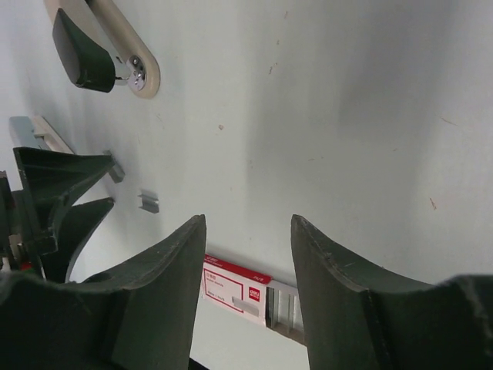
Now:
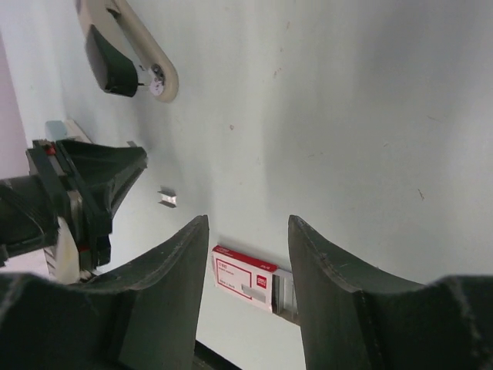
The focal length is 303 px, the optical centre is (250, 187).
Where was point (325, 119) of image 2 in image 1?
[327, 120]
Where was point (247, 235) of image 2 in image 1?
[238, 244]
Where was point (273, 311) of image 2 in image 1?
[267, 325]
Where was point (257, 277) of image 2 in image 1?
[249, 289]
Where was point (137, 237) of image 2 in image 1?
[115, 243]
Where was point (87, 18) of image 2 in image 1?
[55, 1]
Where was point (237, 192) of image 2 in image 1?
[227, 198]
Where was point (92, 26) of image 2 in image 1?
[61, 11]
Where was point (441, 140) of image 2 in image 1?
[458, 146]
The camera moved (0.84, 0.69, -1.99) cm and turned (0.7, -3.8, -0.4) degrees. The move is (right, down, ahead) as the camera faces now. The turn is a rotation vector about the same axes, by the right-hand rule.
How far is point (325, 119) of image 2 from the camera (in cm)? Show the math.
In image 1: (327, 120)
Lens distortion: small
Without the rotation = (327, 120) rotated by (-0.7, 3.8, 0.4) degrees = (349, 123)
Parallax in x = 349 − 325 = 24 px
Pixels from centre = 349 − 250 = 99 px
Depth = (focal length × move right − pixels from centre × move ahead) ÷ parallax = (303 × 0.84 − 99 × (-1.99)) ÷ 24 = (254.52 − (-197.01)) ÷ 24 = 451.53 ÷ 24 = 18.8 cm
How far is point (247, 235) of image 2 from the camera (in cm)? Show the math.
In image 1: (238, 244)
Lens distortion: small
Without the rotation = (238, 244) rotated by (-0.7, 3.8, 0.4) degrees = (258, 248)
Parallax in y = 248 − 235 = 13 px
Pixels from centre = 248 − 187 = 61 px
Depth = (focal length × move down − pixels from centre × move ahead) ÷ parallax = (303 × 0.69 − 61 × (-1.99)) ÷ 13 = (209.07 − (-121.39)) ÷ 13 = 330.46 ÷ 13 = 25.4 cm
